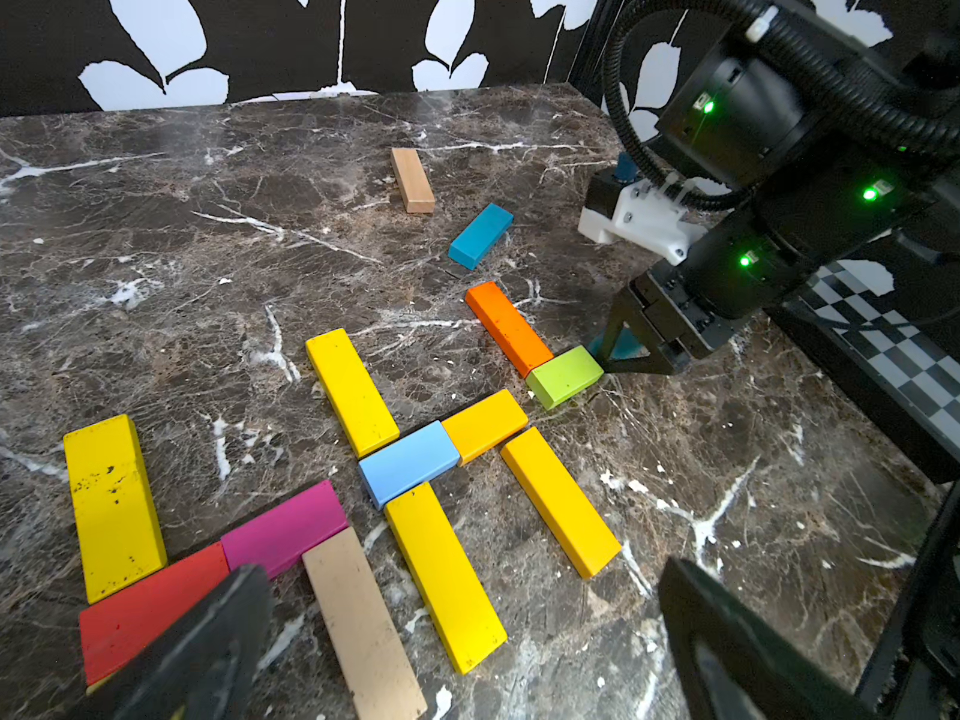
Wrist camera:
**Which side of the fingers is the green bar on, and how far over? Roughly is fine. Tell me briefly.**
Best guess: 92mm right.

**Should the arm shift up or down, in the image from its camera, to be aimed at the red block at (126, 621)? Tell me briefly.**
Looks like down.

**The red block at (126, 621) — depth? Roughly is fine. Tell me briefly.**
Approximately 186mm.

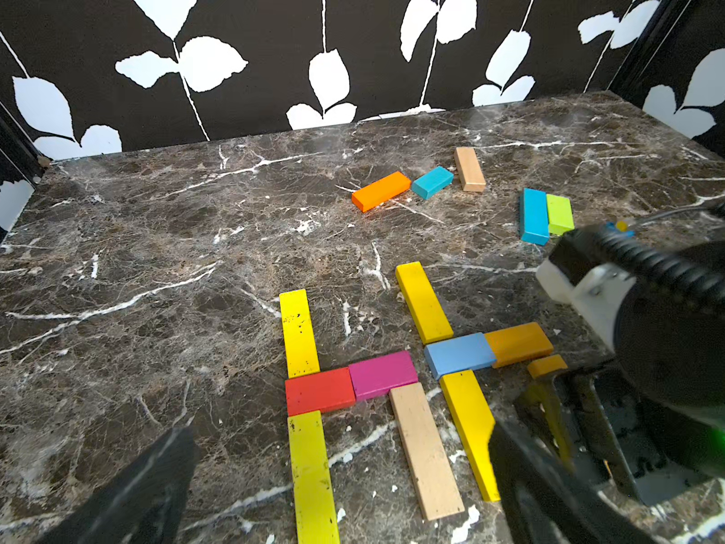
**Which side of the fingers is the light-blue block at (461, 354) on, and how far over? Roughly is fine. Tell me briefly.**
Best guess: 119mm right.

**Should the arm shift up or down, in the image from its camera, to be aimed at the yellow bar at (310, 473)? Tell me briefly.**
Looks like down.

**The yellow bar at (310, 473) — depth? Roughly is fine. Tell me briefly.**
Approximately 235mm.

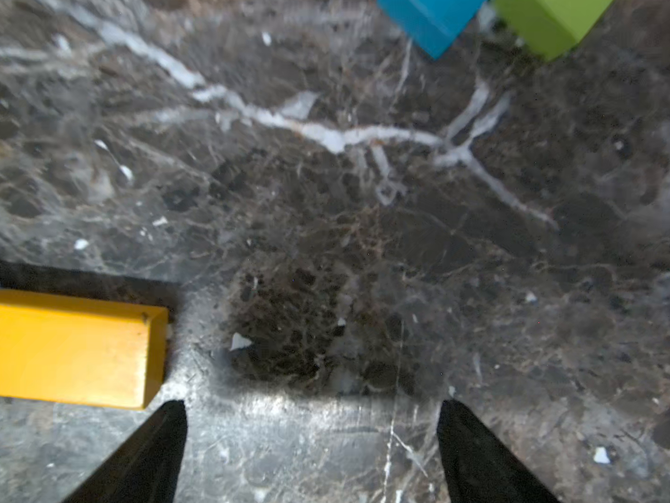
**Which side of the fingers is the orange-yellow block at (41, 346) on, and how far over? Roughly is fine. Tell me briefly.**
Best guess: 86mm left.

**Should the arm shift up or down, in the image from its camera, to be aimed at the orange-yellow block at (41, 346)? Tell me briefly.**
Looks like up.

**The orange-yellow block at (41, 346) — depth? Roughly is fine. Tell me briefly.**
Approximately 102mm.

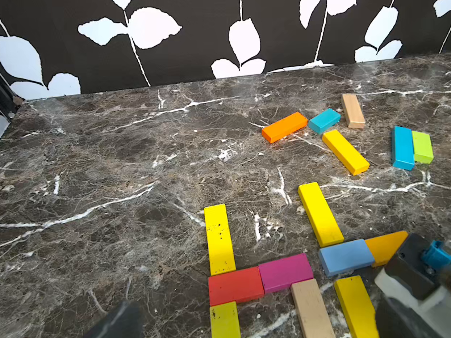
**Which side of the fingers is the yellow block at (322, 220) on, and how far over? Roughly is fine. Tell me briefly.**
Best guess: 91mm right.

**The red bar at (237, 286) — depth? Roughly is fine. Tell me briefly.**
Approximately 273mm.

